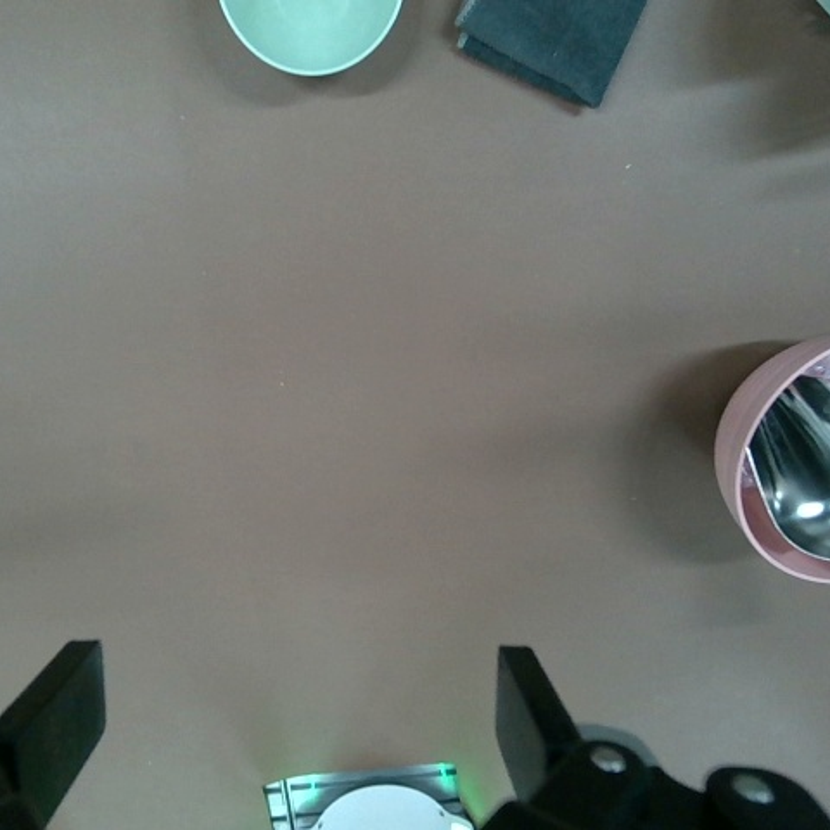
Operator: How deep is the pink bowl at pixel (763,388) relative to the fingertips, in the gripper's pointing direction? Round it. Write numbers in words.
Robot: thirty-one centimetres
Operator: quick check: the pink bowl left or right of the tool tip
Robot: right
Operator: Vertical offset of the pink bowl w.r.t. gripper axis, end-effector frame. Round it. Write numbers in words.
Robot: four centimetres up
